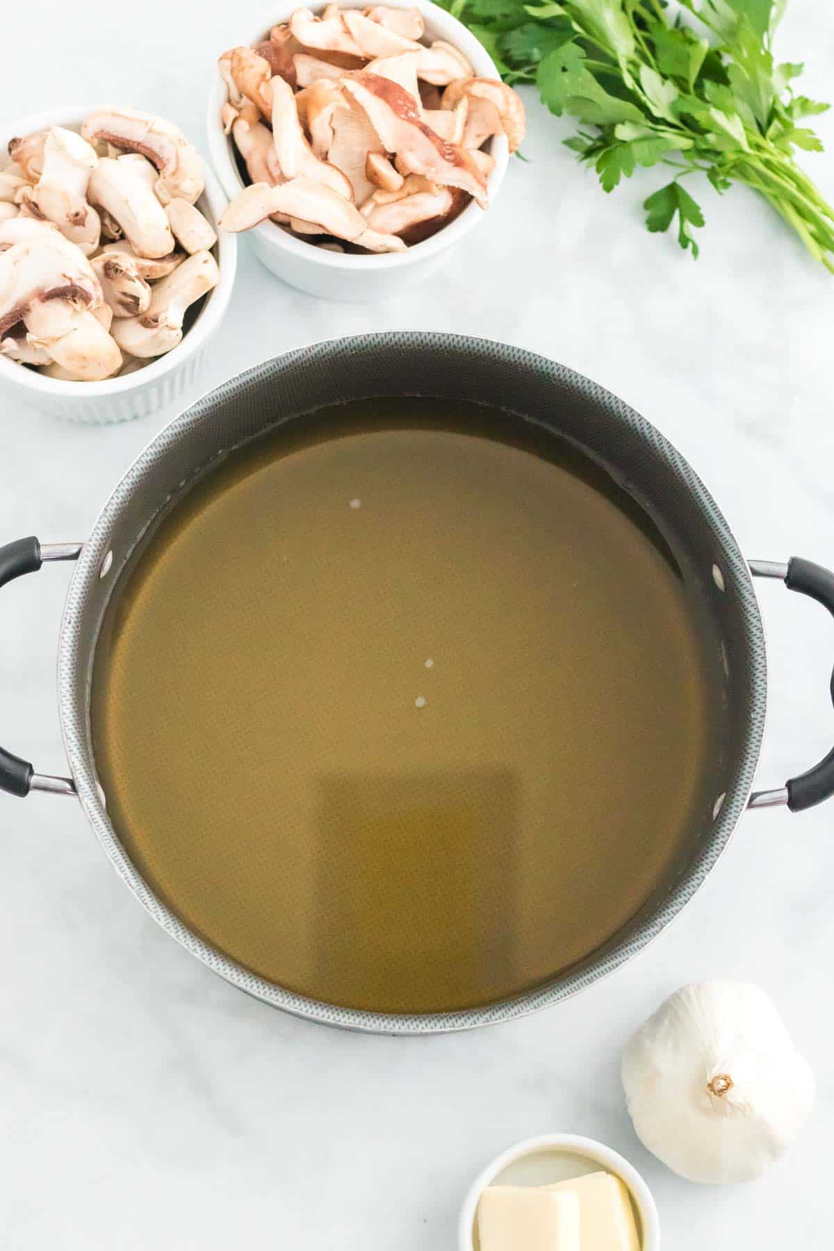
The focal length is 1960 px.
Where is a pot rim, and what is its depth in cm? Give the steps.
Position in the image: (563, 981)
Endpoints: (73, 575), (738, 821)
Size in pixels = √((738 − 73)² + (821 − 575)²) = 709 px
Physical size ≈ 24.4 cm
Depth = focal length × physical size ÷ size in pixels = 1960 × 24.4 ÷ 709 = 67.5 cm
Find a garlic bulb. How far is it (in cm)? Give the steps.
Position in the image: (715, 1082)
Endpoints: (700, 982), (733, 1180)
Size in pixels = √((733 − 700)² + (1180 − 982)²) = 201 px
Physical size ≈ 7.3 cm
Depth = focal length × physical size ÷ size in pixels = 1960 × 7.3 ÷ 201 = 71.2 cm
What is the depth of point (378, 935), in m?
0.719
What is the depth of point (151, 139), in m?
0.703
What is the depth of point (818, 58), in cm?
80.6
